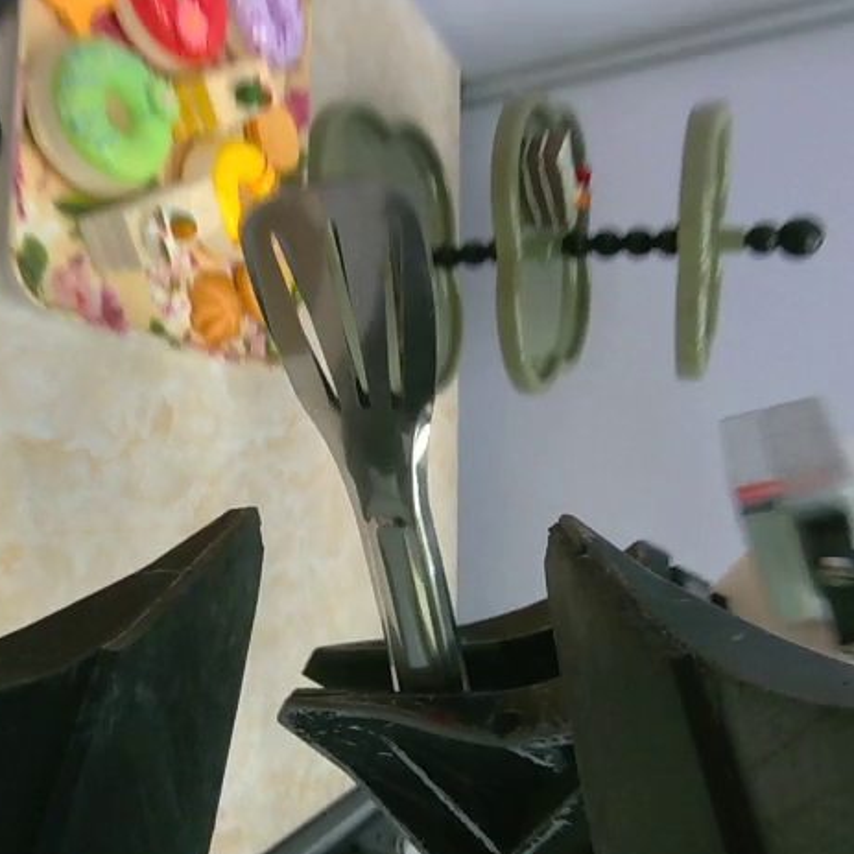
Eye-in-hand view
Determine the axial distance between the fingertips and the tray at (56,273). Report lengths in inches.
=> 7 in
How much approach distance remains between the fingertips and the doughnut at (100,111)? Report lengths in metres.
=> 0.23 m
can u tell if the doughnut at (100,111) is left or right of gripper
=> Left
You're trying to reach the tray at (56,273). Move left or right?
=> Left
